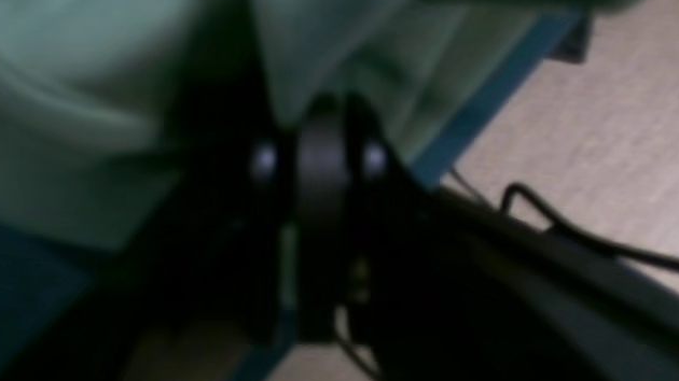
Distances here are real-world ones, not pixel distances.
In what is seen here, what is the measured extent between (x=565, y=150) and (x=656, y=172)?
16.3cm

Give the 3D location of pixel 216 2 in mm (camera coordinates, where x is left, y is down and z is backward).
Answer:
(27, -40, -124)

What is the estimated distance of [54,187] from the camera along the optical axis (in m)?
0.13

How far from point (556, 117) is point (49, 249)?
97.2 centimetres

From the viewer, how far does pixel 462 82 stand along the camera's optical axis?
0.15 meters

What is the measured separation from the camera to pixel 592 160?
40.01 inches

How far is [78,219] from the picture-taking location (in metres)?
0.13

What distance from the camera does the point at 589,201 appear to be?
3.365 feet

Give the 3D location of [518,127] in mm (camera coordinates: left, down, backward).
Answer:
(-302, -107, -1006)

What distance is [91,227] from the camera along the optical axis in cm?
13.4

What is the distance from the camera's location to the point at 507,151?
3.311 ft

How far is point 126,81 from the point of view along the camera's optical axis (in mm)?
120

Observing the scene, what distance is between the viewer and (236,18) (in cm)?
12.6

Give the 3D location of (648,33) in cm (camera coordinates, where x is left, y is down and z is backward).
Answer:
(-51.1, -26.1, -99.3)
